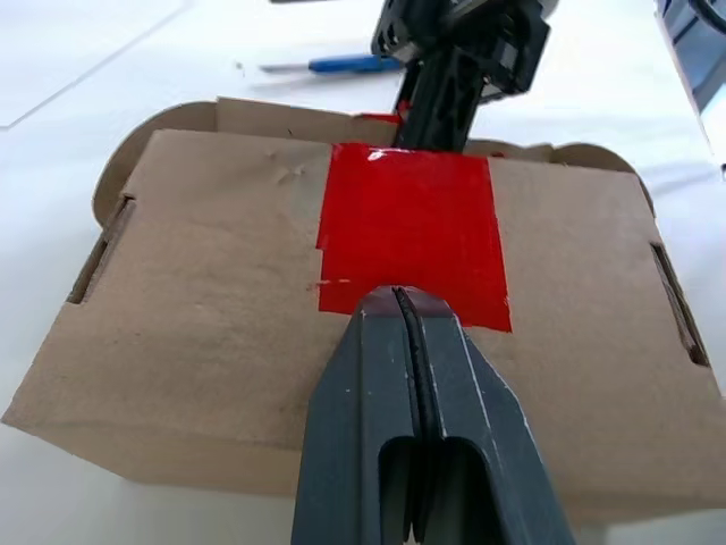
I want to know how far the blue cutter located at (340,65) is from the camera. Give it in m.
Roughly 0.318 metres.
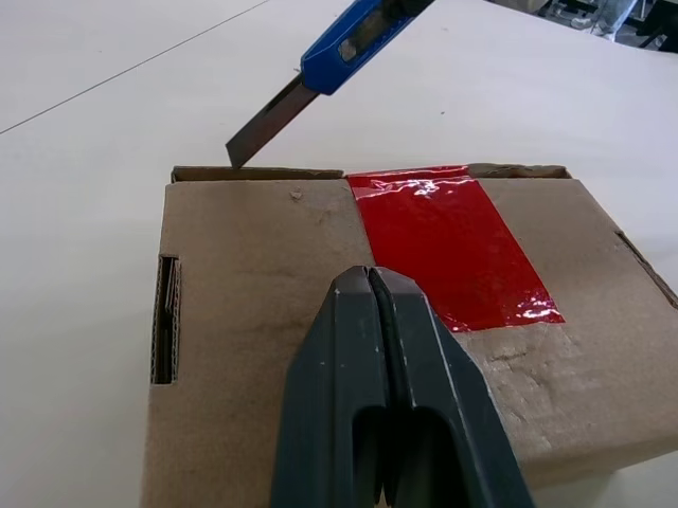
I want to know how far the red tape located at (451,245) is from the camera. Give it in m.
Roughly 0.126 metres.
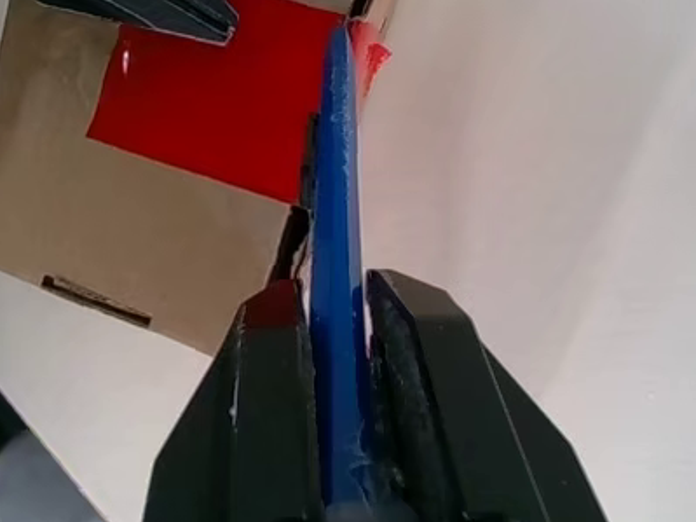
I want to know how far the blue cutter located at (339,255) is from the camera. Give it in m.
Roughly 0.090 metres.
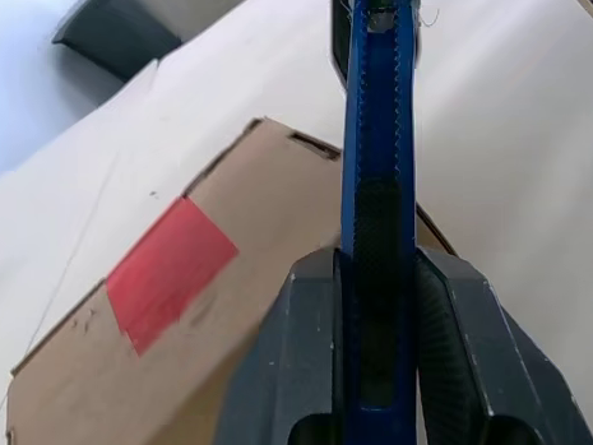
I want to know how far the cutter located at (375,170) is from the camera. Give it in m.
Roughly 0.101 metres.
